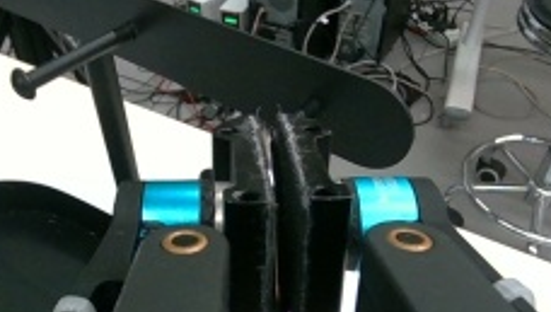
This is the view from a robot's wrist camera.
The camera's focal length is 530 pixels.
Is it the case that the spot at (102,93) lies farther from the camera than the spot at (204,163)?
Nope.
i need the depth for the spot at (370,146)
~0.137 m.
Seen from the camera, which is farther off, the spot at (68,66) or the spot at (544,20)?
The spot at (544,20).
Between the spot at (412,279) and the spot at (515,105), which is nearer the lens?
The spot at (412,279).
